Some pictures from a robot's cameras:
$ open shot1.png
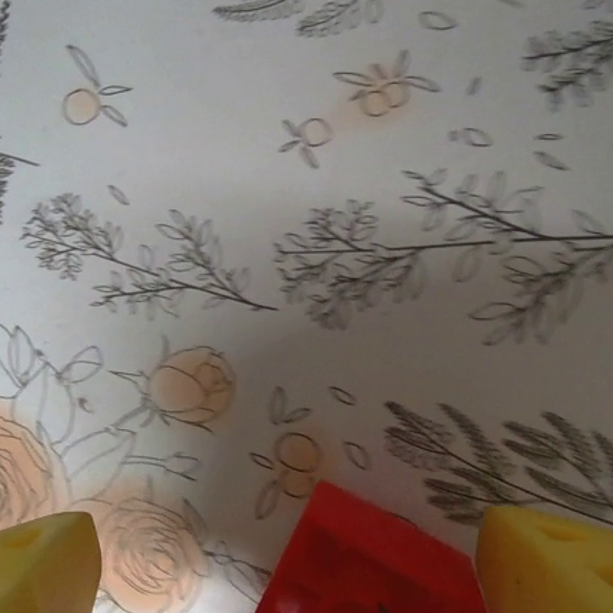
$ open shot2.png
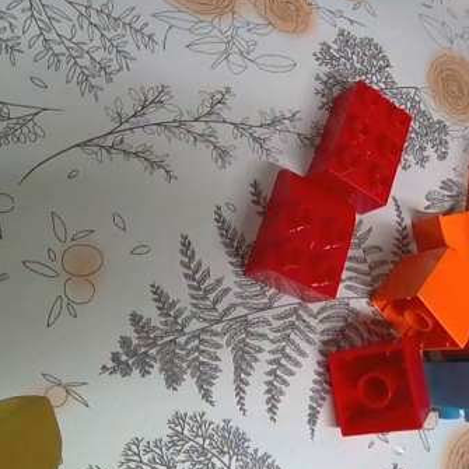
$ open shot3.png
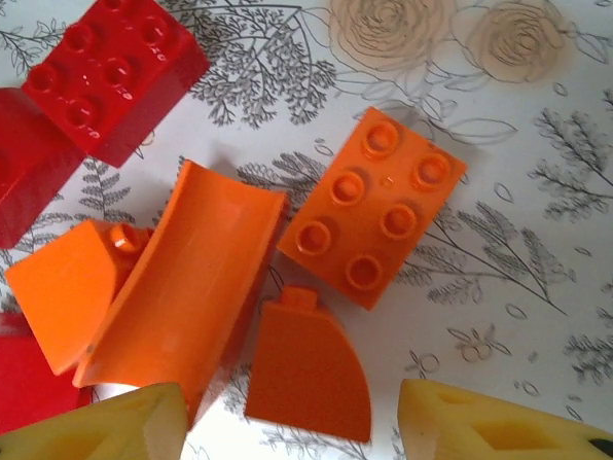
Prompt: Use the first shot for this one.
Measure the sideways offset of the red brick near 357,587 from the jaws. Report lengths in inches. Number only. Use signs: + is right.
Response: 0.4

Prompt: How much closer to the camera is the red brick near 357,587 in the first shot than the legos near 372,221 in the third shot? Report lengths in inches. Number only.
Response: 0.9

